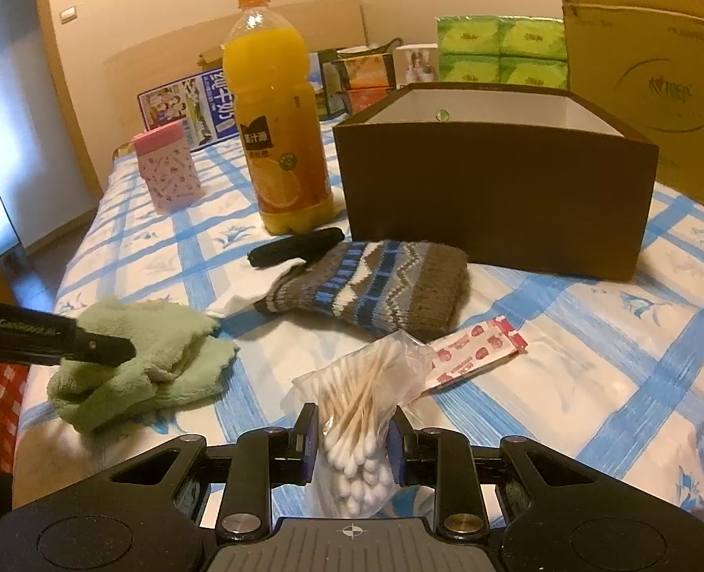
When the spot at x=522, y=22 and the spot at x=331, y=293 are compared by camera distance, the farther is the spot at x=522, y=22.
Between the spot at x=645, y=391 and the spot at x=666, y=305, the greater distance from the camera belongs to the spot at x=666, y=305.
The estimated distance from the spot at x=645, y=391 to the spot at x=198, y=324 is 30.0 cm.
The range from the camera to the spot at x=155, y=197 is 53.5 cm.
